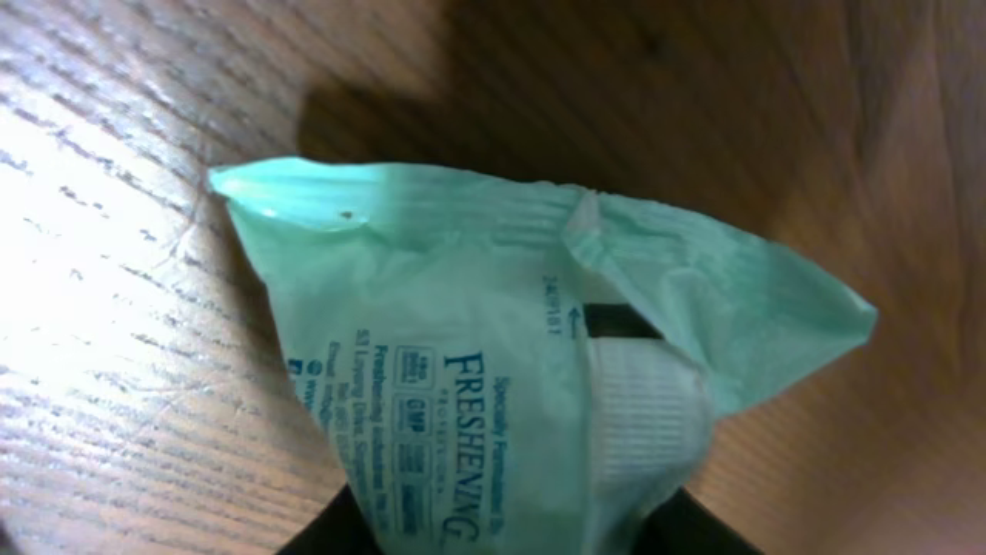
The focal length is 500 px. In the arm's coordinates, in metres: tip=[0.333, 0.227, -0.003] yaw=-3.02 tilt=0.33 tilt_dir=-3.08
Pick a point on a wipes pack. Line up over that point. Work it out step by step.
Wipes pack: at (515, 418)
Spot straight below the gripper: (475, 432)
Error right in the image: about -0.005 m (measured in the arm's xy plane; from this camera angle, the point appears right of the landing spot)
Error up in the image: about 0.032 m
Image right, in the arm's axes = (cos(yaw), sin(yaw)) = (cos(-3.02), sin(-3.02)) = (-0.993, -0.121)
Image up, in the arm's axes = (-sin(yaw), cos(yaw)) = (0.121, -0.993)
Move = error right * image right + error up * image up = -0.005 * (-0.993, -0.121) + 0.032 * (0.121, -0.993) = (0.009, -0.031) m
Goal = tip + move = (0.333, 0.227) + (0.009, -0.031) = (0.342, 0.196) m
Length of the move = sqrt(0.009^2 + (-0.031)^2) = 0.032 m
Lined up to begin with (within 0.02 m)? 0.032 >= 0.02, so no
